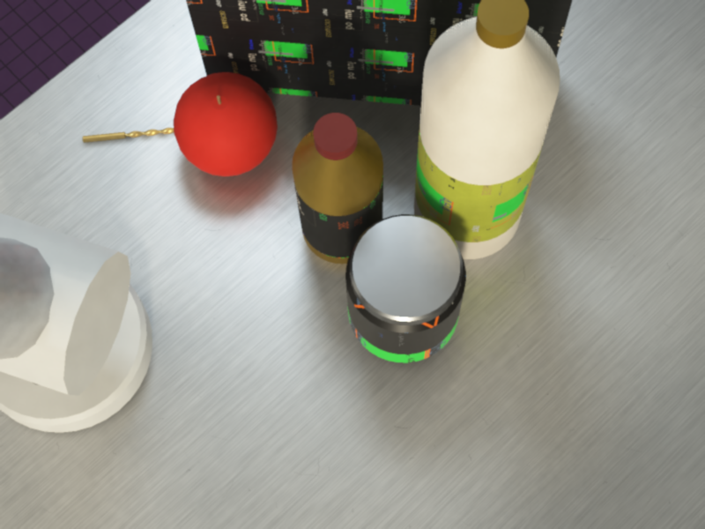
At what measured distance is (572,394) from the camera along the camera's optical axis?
3.193 feet

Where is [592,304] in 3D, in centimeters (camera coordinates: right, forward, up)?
(19.2, 99.7, -3.2)

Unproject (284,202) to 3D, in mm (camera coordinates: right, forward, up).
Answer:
(-56, 1031, 51)

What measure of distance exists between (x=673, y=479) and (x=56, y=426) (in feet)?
1.543

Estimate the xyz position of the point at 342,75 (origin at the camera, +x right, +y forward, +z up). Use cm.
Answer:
(-0.8, 101.9, 15.4)

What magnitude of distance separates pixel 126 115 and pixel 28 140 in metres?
0.085

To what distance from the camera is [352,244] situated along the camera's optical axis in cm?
97.3

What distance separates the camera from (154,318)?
39.36 inches

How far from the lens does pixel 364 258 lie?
0.896m

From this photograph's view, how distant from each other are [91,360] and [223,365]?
139 millimetres

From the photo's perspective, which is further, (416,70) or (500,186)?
(416,70)

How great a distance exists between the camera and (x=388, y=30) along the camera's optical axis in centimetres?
94.3

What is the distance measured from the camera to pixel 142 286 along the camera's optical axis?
1.009m

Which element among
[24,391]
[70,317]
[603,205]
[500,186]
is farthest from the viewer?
[603,205]

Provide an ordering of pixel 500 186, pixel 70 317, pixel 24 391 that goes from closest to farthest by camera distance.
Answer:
1. pixel 70 317
2. pixel 500 186
3. pixel 24 391

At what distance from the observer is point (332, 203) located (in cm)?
89.3

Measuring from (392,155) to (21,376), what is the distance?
36.3 cm

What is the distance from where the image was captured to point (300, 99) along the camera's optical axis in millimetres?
1061

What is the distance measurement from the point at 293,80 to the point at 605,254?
294 millimetres

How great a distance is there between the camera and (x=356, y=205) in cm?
90.1

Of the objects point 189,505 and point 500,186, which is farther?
point 189,505

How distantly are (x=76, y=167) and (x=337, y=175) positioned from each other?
0.278 meters
